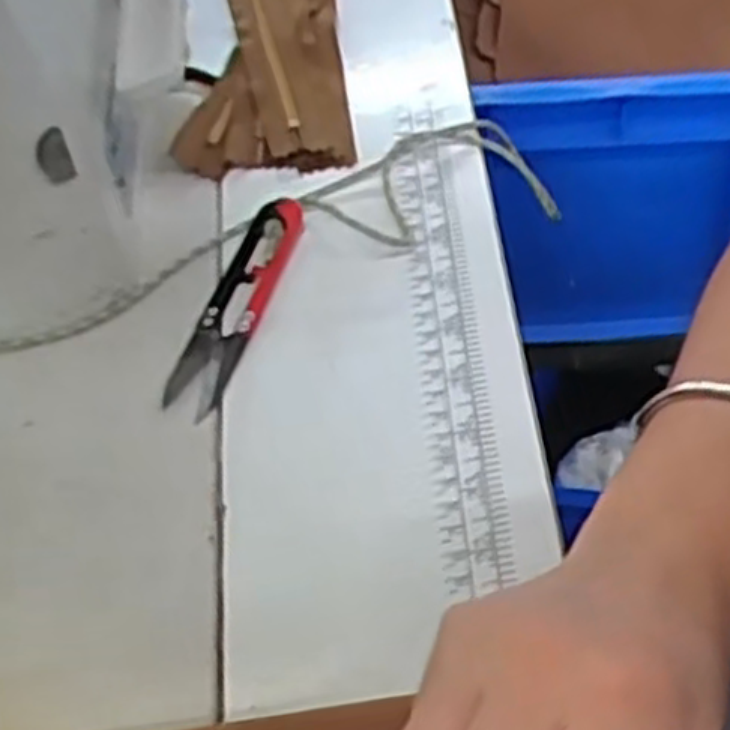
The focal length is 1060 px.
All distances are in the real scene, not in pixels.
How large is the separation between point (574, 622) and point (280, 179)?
0.280 m

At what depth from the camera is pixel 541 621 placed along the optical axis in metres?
0.255

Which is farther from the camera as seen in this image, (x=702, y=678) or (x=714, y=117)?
(x=714, y=117)

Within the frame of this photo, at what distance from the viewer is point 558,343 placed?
750 mm

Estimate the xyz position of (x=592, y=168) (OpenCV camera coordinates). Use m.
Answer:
(0.136, -0.114, 0.644)

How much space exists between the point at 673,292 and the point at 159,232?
15.32 inches

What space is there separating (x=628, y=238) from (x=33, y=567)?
1.486ft

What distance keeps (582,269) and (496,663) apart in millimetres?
490

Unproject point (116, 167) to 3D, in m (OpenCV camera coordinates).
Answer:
(-0.090, -0.070, 0.439)

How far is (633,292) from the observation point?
0.717 m

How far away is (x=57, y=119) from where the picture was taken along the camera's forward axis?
1.263 ft

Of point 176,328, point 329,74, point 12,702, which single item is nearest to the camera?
point 12,702

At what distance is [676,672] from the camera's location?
237 millimetres

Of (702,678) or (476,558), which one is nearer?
(702,678)

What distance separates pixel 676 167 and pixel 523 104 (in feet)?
0.339

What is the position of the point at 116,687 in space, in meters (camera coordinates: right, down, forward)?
(-0.074, 0.097, 0.321)

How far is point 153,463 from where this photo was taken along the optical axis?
38.1cm

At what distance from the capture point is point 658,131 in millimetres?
624

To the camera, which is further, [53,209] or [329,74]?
[329,74]

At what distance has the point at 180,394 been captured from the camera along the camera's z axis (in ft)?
1.317

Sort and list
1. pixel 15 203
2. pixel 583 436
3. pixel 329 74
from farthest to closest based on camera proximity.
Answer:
1. pixel 583 436
2. pixel 329 74
3. pixel 15 203

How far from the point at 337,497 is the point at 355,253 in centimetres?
11.7

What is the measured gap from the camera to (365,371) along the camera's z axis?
403 millimetres
